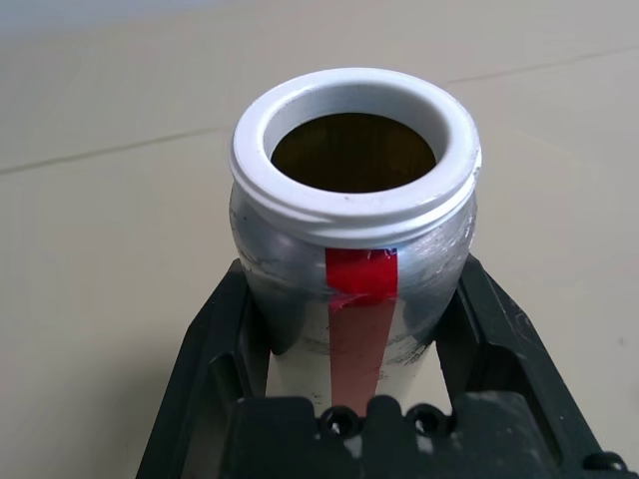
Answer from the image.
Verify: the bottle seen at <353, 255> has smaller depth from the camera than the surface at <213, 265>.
Yes
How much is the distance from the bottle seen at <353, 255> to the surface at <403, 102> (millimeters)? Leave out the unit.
37
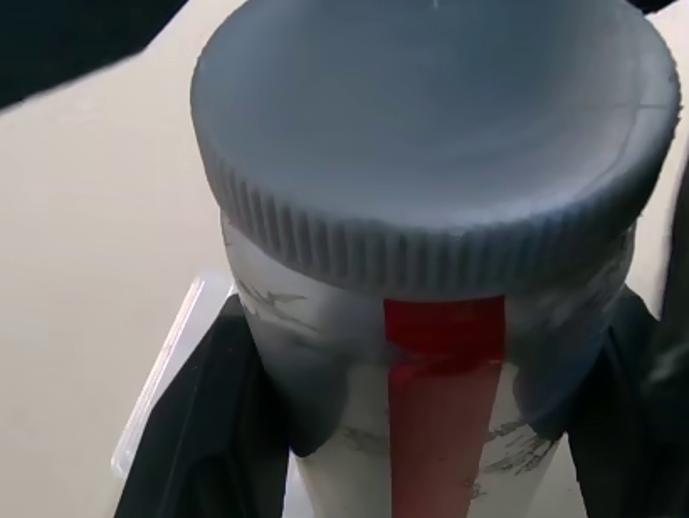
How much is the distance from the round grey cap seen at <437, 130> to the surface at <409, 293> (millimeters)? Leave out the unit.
17
